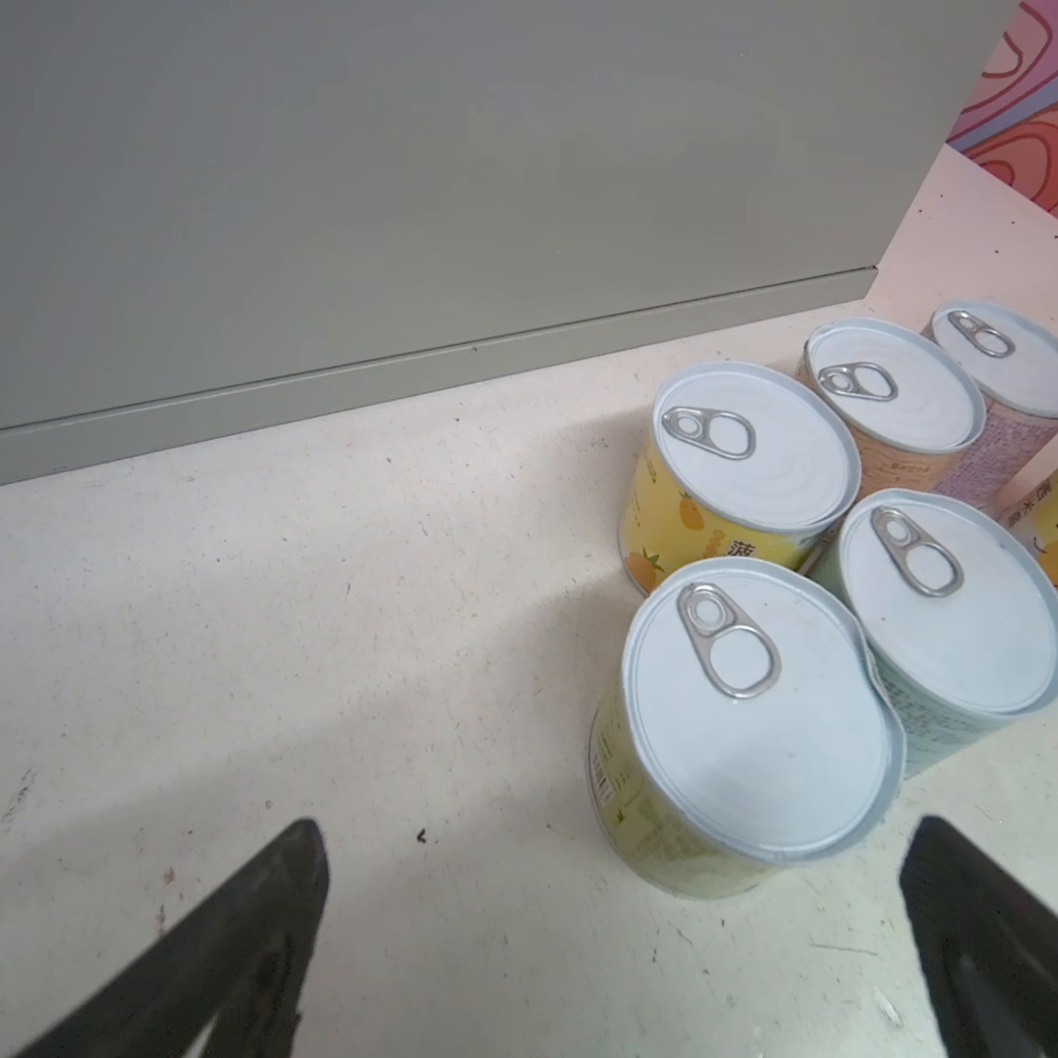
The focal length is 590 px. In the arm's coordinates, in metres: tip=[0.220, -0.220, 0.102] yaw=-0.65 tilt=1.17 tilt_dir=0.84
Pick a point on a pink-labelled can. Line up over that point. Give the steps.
Pink-labelled can: pixel (1029, 376)
Going straight down, the gripper lands at: (540, 943)
Offset right in the picture ≈ 0.196 m
Offset up in the picture ≈ 0.193 m
Picture right, in the arm's axes = (cos(yaw), sin(yaw)) = (cos(-0.65), sin(-0.65)) = (0.796, -0.605)
Picture up, in the arm's axes = (-sin(yaw), cos(yaw)) = (0.605, 0.796)
Move = offset right · picture right + offset up · picture up = 0.196 · (0.796, -0.605) + 0.193 · (0.605, 0.796) = (0.273, 0.035) m
Goal = tip + move = (0.220, -0.220) + (0.273, 0.035) = (0.493, -0.185) m
Distance to move = √(0.273² + 0.035²) = 0.275 m
Lined up before moving (within 0.02 m)? 0.275 ≥ 0.02, so no
